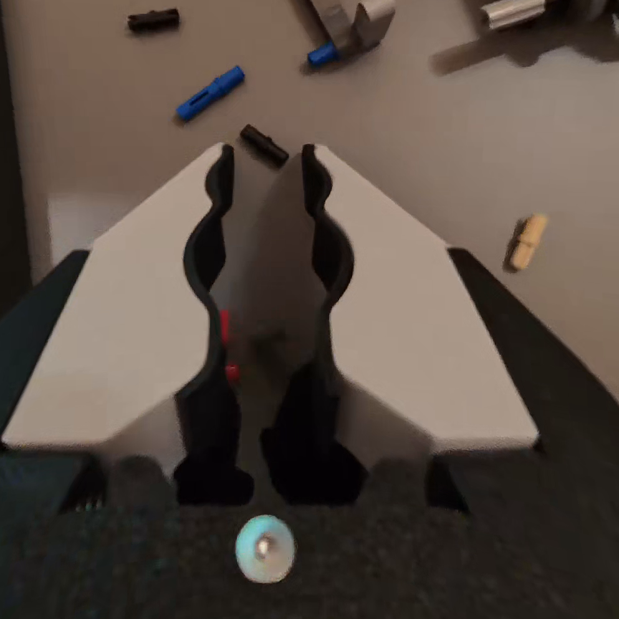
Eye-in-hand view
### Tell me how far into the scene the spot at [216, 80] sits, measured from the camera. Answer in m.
0.141 m

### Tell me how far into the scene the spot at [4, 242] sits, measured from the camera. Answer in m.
0.140 m

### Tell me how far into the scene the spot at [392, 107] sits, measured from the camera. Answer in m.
0.147 m

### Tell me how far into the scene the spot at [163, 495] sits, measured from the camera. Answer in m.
0.062 m

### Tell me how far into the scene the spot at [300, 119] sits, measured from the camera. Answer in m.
0.147 m

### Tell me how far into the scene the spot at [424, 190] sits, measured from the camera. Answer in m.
0.149 m

